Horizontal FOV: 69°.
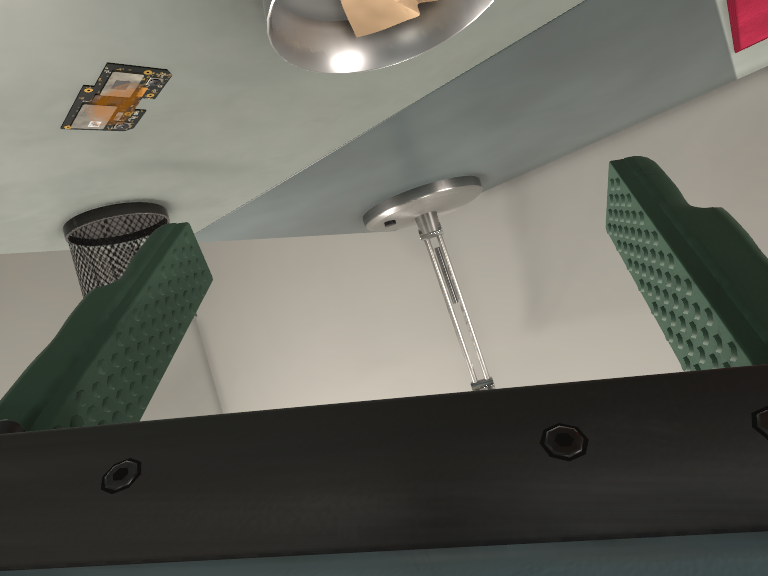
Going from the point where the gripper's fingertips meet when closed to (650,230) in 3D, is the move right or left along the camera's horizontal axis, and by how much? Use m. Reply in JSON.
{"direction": "right", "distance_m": 0.052}

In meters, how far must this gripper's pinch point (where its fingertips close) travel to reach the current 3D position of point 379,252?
0.836

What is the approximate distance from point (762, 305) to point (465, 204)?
735mm

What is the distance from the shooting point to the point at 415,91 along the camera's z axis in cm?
40.3

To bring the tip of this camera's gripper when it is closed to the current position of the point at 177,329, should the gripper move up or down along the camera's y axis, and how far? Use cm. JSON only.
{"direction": "down", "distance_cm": 2.8}

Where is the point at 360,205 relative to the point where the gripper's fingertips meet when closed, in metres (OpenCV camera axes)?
(-0.032, -0.085, 0.543)

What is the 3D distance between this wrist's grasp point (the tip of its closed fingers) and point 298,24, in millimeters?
162

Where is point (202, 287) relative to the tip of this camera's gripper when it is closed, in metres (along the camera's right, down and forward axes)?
(-0.053, 0.017, 0.004)

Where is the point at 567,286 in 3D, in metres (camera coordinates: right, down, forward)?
(0.265, -0.002, 0.806)

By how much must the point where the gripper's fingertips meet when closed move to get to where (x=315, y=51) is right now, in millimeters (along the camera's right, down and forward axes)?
(-36, -98, 120)

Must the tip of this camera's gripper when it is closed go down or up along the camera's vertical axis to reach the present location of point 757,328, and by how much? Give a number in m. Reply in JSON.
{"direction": "down", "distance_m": 0.023}

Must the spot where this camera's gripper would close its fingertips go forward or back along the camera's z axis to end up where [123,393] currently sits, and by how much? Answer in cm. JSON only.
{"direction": "back", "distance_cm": 3.6}

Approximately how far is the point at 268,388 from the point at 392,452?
1174 mm

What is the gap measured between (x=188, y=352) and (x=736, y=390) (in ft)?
4.282

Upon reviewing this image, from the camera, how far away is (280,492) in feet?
0.195

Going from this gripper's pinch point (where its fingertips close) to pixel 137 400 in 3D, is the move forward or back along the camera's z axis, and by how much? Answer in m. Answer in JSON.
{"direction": "back", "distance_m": 0.031}

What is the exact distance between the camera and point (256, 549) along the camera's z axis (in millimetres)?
55

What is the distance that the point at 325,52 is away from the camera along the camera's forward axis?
10.87 inches

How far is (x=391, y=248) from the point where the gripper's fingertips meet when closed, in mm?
821

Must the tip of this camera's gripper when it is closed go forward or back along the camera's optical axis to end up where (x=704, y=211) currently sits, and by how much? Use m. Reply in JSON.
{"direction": "back", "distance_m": 0.041}
